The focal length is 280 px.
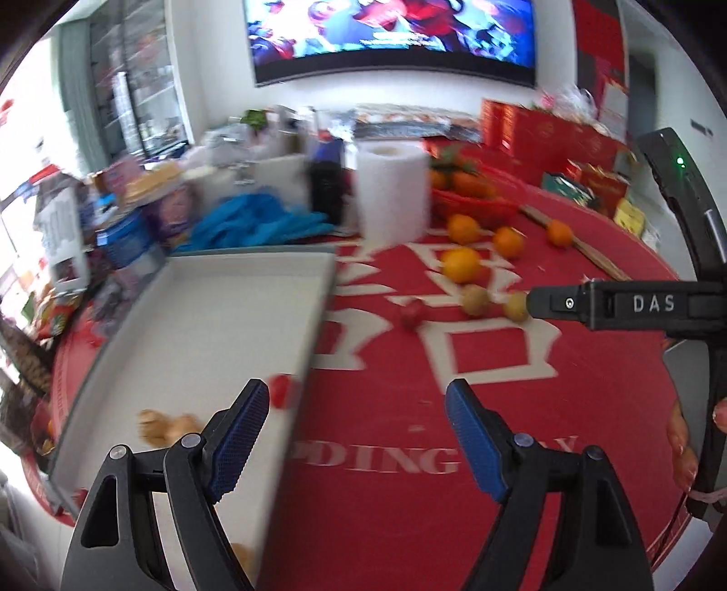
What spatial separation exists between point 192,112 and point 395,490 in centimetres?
219.3

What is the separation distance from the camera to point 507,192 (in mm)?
341

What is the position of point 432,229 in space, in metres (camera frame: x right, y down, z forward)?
(0.092, -0.098, 0.321)

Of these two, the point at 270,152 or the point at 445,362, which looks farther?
the point at 270,152

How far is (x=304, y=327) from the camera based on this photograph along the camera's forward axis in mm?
225

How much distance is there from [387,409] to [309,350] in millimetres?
65

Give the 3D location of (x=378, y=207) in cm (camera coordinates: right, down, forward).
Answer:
(2.2, -10.5, 27.4)

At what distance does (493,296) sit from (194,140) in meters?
2.065

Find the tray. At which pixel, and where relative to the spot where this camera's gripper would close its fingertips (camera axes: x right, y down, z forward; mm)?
(212, 291), offset (-151, -55, 136)

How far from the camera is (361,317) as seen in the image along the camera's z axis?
23.1 centimetres

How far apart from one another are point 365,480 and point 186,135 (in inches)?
85.51

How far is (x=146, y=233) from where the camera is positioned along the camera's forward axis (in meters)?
0.233

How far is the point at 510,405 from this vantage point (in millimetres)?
162

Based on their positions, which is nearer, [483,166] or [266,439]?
[266,439]

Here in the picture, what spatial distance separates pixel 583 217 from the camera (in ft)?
1.156

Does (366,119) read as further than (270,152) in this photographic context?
Yes

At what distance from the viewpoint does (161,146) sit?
1.446 meters

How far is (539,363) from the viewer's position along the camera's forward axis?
18.1 centimetres
